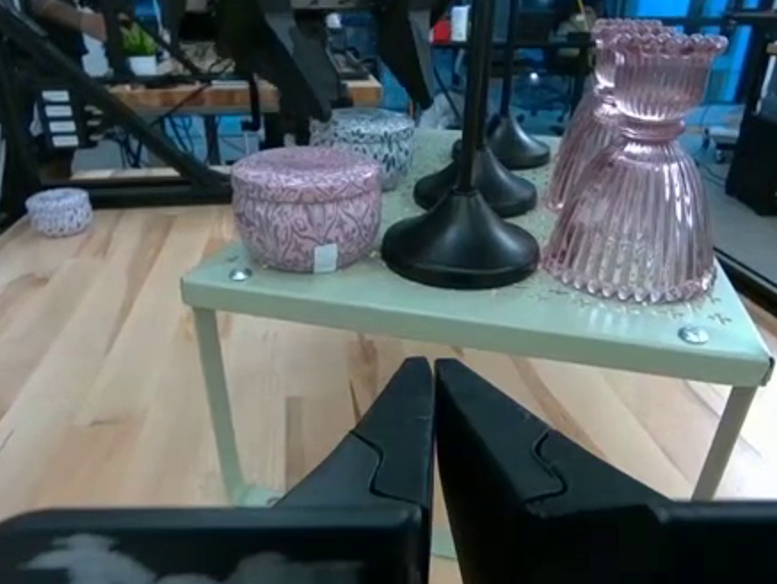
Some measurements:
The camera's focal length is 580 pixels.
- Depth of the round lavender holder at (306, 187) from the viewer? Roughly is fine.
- Looking through the camera, the round lavender holder at (306, 187) is about 9 inches away.
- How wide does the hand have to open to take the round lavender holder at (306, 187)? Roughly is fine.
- Measured across, the round lavender holder at (306, 187) comes to 2 inches.
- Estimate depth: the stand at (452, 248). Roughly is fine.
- The stand at (452, 248) appears at a camera distance of 9 inches.
